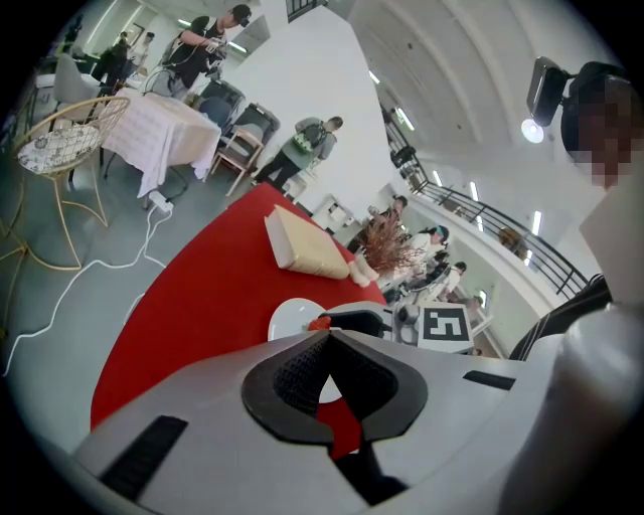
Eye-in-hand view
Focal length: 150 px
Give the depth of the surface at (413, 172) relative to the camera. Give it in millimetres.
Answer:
4660 mm
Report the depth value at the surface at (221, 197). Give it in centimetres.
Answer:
150.3 cm
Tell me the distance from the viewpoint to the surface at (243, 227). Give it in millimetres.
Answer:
268 mm
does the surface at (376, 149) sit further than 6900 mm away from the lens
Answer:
no
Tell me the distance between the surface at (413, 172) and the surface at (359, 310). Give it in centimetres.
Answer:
626.4 cm
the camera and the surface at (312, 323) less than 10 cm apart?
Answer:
no
